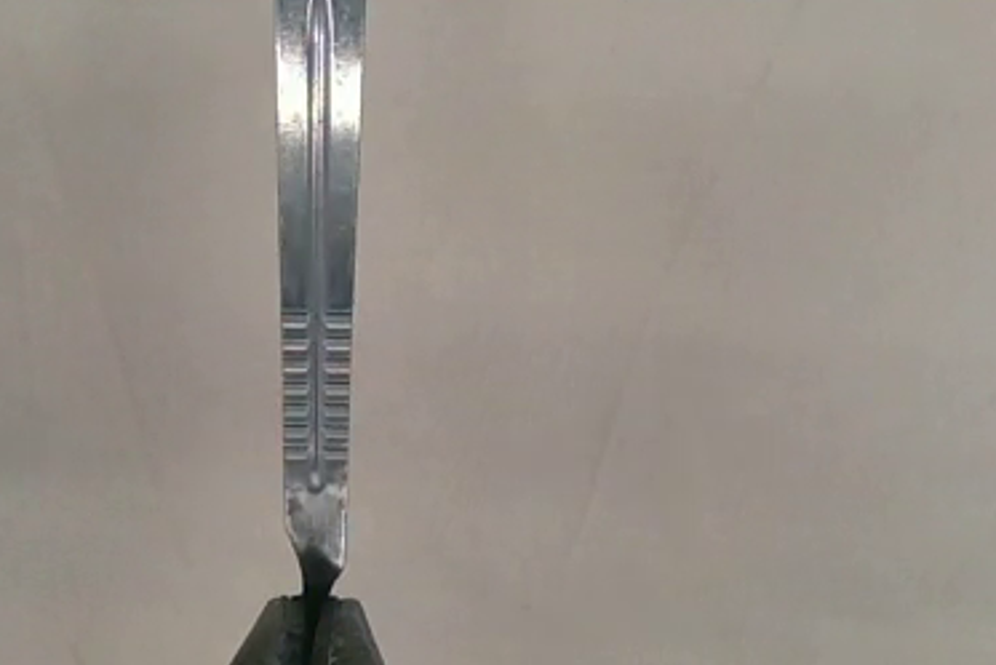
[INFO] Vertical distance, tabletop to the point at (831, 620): 0cm
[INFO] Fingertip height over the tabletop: 9cm
